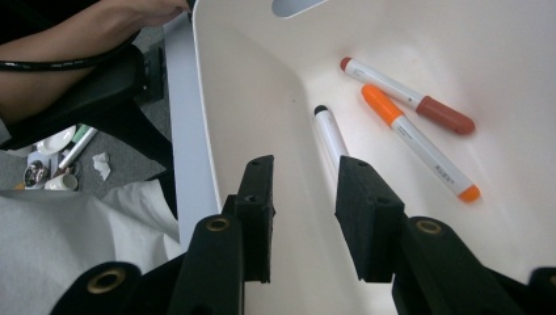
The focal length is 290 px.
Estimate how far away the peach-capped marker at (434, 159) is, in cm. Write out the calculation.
Actual span: about 13.1 cm
Edge pixels: (363, 88), (473, 198)
Apparent span = sqrt((473 - 363)^2 + (198 - 88)^2) = 156 px
Distance = focal length * actual span / apparent span = 290 * 13.1 / 156 = 24.4 cm
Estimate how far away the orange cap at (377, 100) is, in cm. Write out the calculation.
Actual span: about 4.4 cm
Edge pixels: (363, 86), (396, 118)
Apparent span = sqrt((396 - 363)^2 + (118 - 86)^2) = 46 px
Distance = focal length * actual span / apparent span = 290 * 4.4 / 46 = 27.7 cm
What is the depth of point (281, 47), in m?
0.26
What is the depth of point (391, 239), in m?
0.08
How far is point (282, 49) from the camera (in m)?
0.26
